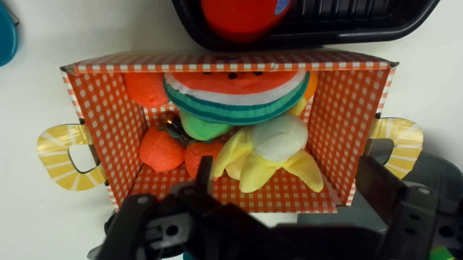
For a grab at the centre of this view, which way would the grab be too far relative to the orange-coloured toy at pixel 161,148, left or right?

right

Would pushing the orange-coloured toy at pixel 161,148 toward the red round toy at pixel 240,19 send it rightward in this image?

yes

